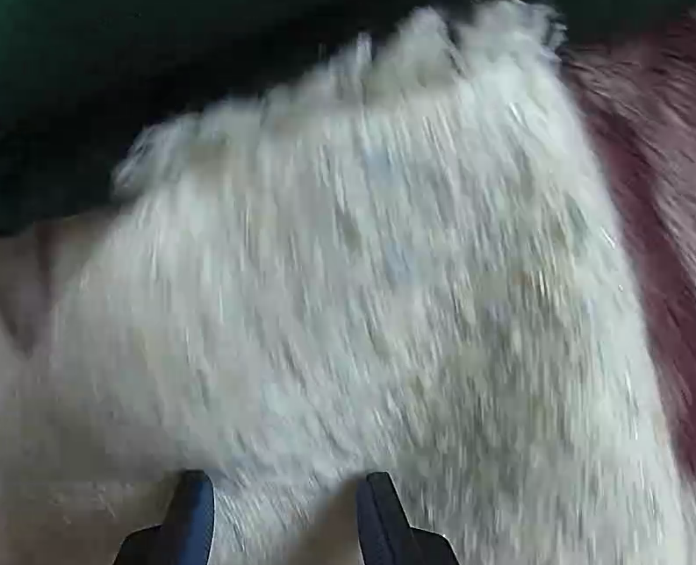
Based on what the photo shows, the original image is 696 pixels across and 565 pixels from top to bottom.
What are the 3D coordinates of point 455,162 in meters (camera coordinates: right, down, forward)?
(0.026, -0.029, 0.126)

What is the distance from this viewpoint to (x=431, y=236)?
0.408 ft

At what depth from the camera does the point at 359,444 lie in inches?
4.89

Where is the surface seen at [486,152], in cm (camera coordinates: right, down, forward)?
(3.4, -3.2, 12.6)

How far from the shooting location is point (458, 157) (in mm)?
126

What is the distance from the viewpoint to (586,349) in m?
0.12

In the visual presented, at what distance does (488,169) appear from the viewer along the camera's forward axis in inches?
4.95

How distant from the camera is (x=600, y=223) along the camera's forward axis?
0.13 m

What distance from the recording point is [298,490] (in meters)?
0.12

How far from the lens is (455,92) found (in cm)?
12.7

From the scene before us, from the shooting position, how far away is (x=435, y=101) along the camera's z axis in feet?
0.42
